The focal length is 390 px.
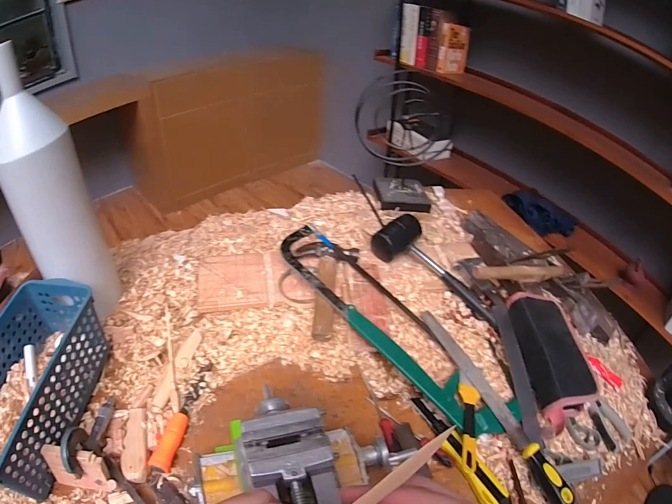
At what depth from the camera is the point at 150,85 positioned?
5.468 feet

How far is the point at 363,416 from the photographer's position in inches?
18.43

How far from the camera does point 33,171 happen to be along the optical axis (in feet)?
1.18

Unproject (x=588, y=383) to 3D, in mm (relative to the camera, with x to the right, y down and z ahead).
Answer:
(399, 177, 487)

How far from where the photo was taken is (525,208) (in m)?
1.30

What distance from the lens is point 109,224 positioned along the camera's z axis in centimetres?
194.7

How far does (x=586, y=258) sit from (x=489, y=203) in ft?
1.59

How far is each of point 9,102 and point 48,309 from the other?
1.005 ft

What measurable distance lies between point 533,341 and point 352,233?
1.259 feet

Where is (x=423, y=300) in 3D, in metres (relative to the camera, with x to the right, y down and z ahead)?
(0.142, 0.074, 0.616)

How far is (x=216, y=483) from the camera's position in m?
0.33

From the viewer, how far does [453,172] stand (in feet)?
4.91

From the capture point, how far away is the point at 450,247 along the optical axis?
73.8cm

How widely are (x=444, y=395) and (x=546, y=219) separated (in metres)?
1.05

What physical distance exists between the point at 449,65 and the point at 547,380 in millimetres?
1281

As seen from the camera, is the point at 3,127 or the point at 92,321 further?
the point at 92,321

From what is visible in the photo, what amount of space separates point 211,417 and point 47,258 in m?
0.31

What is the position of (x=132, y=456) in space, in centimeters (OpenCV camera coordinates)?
(-23.2, 23.2, 36.1)

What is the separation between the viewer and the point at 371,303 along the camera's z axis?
1.914 ft
